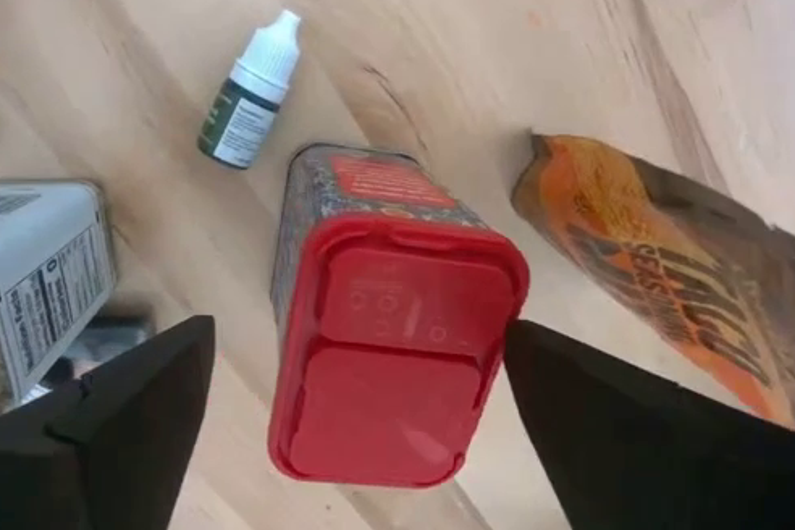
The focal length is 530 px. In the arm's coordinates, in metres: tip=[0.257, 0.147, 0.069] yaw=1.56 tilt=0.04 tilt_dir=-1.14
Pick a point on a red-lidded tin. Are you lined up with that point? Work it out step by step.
Red-lidded tin: pixel (388, 349)
Going straight down, the gripper lands at: (371, 334)
Gap right in the picture ≈ 0.003 m
Gap up in the picture ≈ -0.003 m
Picture right, in the arm's axes = (cos(yaw), sin(yaw)) = (cos(1.56), sin(1.56)) = (0.011, 1.000)
Picture up, in the arm's axes = (-sin(yaw), cos(yaw)) = (-1.000, 0.011)
Move = gap right × picture right + gap up × picture up = 0.003 × (0.011, 1.000) + (-0.003) × (-1.000, 0.011) = (0.003, 0.003) m
Goal = tip + move = (0.257, 0.147) + (0.003, 0.003) = (0.260, 0.150) m
Length of the move = √(0.003² + 0.003²) = 0.004 m
Lined up (within 0.02 m)? 0.004 < 0.02, so yes
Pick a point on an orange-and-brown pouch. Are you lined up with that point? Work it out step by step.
Orange-and-brown pouch: pixel (689, 302)
Going straight down, the gripper lands at: (371, 334)
Gap right in the picture ≈ 0.065 m
Gap up in the picture ≈ 0.008 m
Picture right, in the arm's axes = (cos(yaw), sin(yaw)) = (cos(1.56), sin(1.56)) = (0.011, 1.000)
Picture up, in the arm's axes = (-sin(yaw), cos(yaw)) = (-1.000, 0.011)
Move = gap right × picture right + gap up × picture up = 0.065 × (0.011, 1.000) + 0.008 × (-1.000, 0.011) = (-0.007, 0.065) m
Goal = tip + move = (0.257, 0.147) + (-0.007, 0.065) = (0.250, 0.212) m
Length of the move = √((-0.007)² + 0.065²) = 0.065 m
Lined up (within 0.02 m)? 0.065 ≥ 0.02, so no
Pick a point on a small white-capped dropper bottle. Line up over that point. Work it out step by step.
Small white-capped dropper bottle: pixel (248, 89)
Going straight down, the gripper lands at: (371, 334)
Gap right in the picture ≈ -0.034 m
Gap up in the picture ≈ 0.044 m
Picture right, in the arm's axes = (cos(yaw), sin(yaw)) = (cos(1.56), sin(1.56)) = (0.011, 1.000)
Picture up, in the arm's axes = (-sin(yaw), cos(yaw)) = (-1.000, 0.011)
Move = gap right × picture right + gap up × picture up = -0.034 × (0.011, 1.000) + 0.044 × (-1.000, 0.011) = (-0.044, -0.034) m
Goal = tip + move = (0.257, 0.147) + (-0.044, -0.034) = (0.213, 0.113) m
Length of the move = √((-0.044)² + (-0.034)²) = 0.056 m
Lined up to begin with (within 0.02 m)? 0.056 ≥ 0.02, so no
